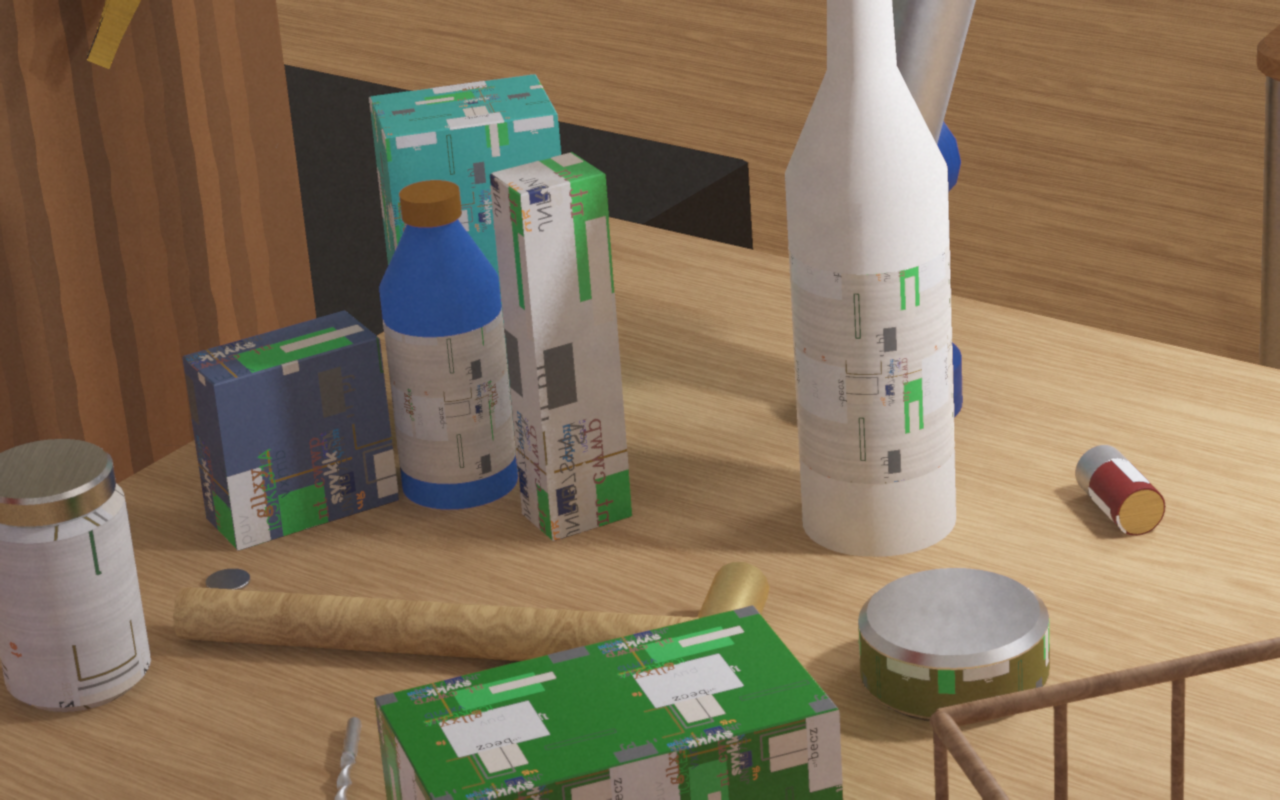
**Question:** From the camera, how far is the surface at (873,721), in m? Just the number.
**Answer:** 1.35

**Question:** Measure the surface at (873,721) to the box at (562,344), straight line. Report lengths in m. Just the number.
**Answer:** 0.25

**Question:** Quick one: depth of the surface at (309,604), in m? Just the number.
**Answer:** 1.43

**Question:** Estimate the real-world distance between the surface at (659,727) and the can at (951,640). Report lengths in m. Just the number.
**Answer:** 0.17

**Question:** Tell me the distance between the camera and the box at (562,344). Report lengths in m. Just the number.
**Answer:** 1.48

**Question:** what is distance of the can at (951,640) to the camera
Report lengths in m. Just the number.
**Answer:** 1.34

**Question:** Checking: how far is the surface at (659,727) from my camera right now, in m? Just the number.
**Answer:** 1.24

**Question:** I'd like the distance from the camera to the surface at (642,576). Report lengths in m. Just the number.
**Answer:** 1.48

